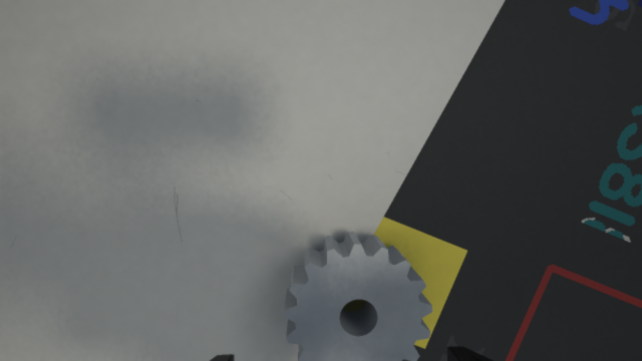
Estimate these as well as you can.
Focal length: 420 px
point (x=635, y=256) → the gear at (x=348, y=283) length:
0.132 m
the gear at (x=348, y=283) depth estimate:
0.156 m
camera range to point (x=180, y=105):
0.172 m
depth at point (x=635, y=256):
0.186 m
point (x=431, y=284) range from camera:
0.184 m
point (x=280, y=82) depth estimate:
0.173 m
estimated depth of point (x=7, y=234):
0.174 m
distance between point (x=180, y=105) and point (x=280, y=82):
0.042 m
